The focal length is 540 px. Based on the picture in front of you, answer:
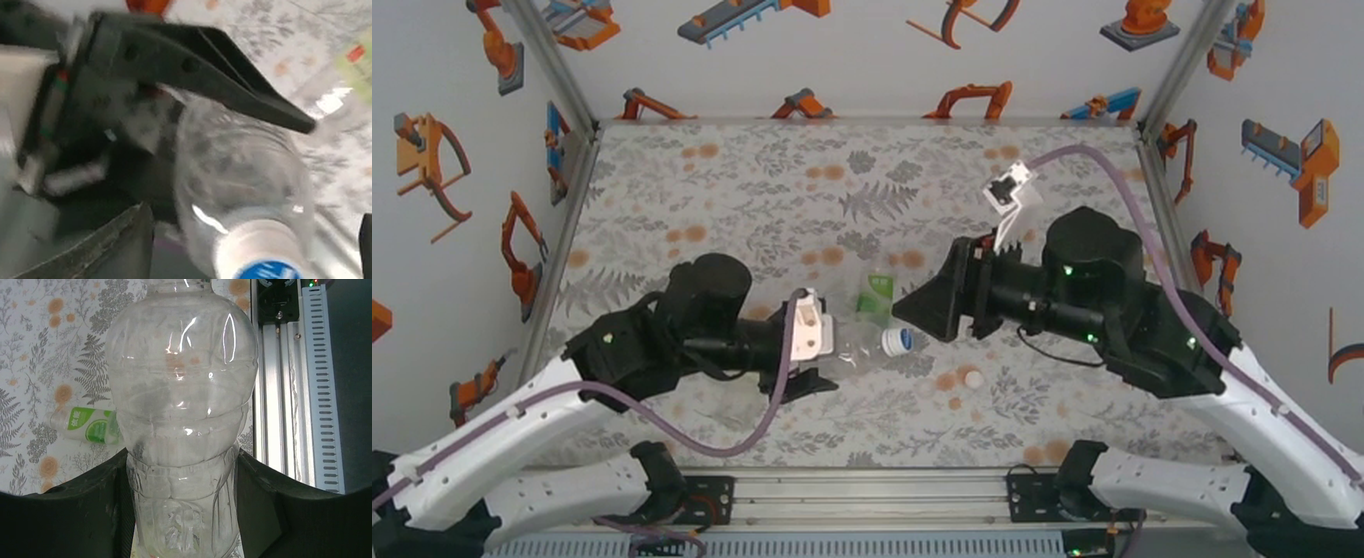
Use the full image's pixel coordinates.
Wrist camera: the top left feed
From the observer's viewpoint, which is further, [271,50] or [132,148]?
[271,50]

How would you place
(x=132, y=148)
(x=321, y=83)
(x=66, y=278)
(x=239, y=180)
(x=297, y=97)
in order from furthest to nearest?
(x=297, y=97) → (x=321, y=83) → (x=132, y=148) → (x=239, y=180) → (x=66, y=278)

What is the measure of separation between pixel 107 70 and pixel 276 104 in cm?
9.1

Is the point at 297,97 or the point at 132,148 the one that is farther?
the point at 297,97

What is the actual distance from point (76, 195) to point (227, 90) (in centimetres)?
8.3

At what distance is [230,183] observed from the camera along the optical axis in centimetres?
21.5

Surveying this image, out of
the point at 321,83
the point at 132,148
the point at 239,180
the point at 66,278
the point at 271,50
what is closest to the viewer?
the point at 66,278

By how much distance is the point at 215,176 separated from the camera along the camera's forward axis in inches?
8.69

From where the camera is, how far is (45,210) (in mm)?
243

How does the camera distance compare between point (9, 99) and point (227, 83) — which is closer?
point (9, 99)

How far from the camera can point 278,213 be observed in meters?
0.20

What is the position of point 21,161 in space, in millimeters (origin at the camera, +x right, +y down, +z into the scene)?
(-71, 10, 246)

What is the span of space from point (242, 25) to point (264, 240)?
0.55m

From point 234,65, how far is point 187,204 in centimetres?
9.3

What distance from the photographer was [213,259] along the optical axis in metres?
0.19

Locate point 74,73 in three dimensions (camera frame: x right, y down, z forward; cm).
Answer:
(-4.4, -2.6, 22.6)

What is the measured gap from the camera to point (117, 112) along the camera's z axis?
0.26 meters

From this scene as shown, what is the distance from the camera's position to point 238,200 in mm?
208

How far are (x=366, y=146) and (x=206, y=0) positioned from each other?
1.114ft

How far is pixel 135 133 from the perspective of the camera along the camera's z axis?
0.962 ft

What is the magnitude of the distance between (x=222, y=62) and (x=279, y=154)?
7.5 centimetres

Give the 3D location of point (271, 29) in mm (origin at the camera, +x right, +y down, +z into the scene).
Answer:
(105, -134, 656)

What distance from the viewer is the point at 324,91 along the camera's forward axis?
544 millimetres
